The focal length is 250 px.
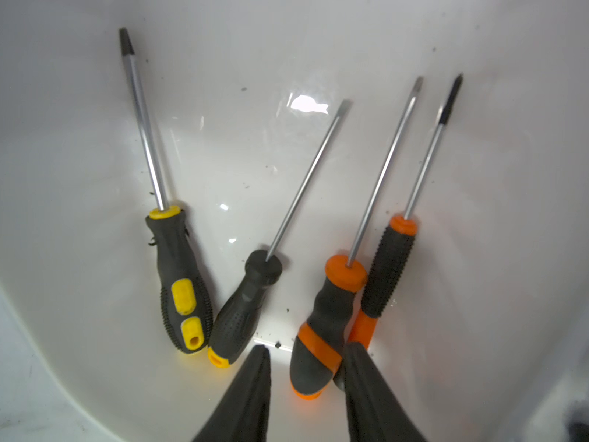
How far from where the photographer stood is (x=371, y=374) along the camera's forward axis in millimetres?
76

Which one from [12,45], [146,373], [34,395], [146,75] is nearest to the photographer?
[12,45]

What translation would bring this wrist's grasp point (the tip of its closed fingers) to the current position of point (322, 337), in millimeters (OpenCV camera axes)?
(9, 5, 28)

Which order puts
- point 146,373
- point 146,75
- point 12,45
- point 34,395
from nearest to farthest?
point 12,45, point 146,75, point 146,373, point 34,395

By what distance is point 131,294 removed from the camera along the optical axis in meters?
0.130

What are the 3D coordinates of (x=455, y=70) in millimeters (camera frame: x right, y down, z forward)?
(63, -54, 92)

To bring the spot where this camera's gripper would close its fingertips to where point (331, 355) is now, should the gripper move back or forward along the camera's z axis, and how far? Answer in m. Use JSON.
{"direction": "forward", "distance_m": 0.029}

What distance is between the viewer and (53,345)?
10.3 centimetres

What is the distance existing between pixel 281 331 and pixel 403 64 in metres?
0.140

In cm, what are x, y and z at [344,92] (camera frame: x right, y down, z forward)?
(2.1, -5.0, 10.1)

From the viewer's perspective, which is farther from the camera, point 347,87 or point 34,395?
point 34,395

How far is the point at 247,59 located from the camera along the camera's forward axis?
102 mm

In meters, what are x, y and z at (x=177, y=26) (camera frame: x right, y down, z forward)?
(-0.046, -0.072, 0.100)

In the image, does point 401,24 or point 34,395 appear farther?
point 34,395

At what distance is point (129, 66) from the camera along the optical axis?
0.344 ft

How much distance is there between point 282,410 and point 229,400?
8.5 cm

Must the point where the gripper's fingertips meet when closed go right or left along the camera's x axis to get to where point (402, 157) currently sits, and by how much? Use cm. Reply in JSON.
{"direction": "right", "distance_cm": 4.3}

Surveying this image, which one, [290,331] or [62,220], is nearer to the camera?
[62,220]

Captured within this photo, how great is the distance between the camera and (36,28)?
0.083m

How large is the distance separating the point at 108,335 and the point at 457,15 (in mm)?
193

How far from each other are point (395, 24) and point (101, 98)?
120 millimetres

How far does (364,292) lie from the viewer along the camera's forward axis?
125 mm

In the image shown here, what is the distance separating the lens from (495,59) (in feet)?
0.292

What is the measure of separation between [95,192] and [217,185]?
0.049 meters

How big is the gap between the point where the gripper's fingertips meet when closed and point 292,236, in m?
0.052

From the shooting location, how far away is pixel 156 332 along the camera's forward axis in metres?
0.141

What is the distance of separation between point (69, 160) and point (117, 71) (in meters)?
0.039
